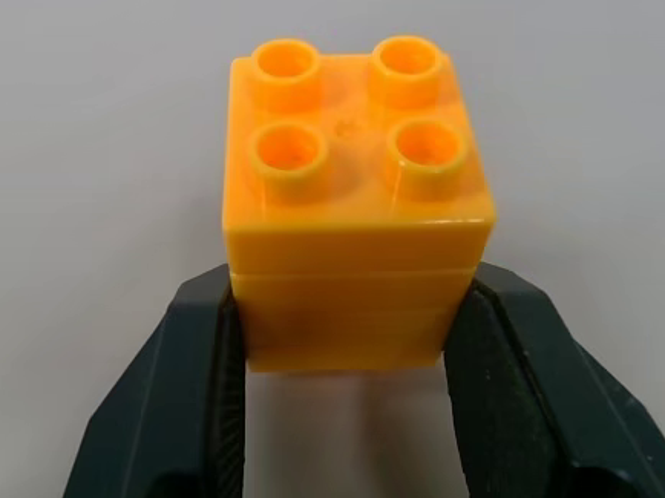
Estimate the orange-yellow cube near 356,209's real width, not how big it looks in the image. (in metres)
0.032 metres
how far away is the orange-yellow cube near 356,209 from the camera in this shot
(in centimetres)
7.2 centimetres
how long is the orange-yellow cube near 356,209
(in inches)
1.9 inches
